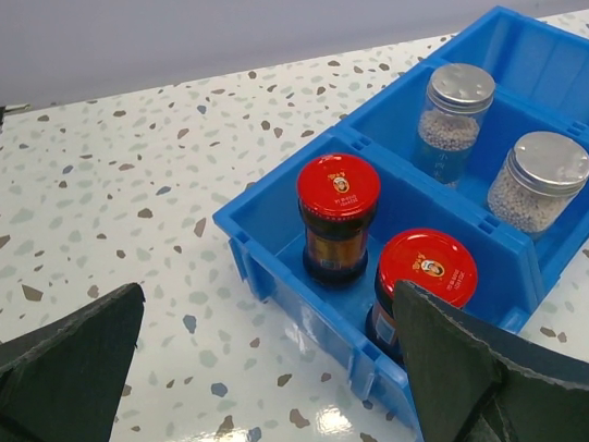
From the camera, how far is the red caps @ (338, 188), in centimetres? 33.5
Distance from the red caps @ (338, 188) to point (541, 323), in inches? 9.7
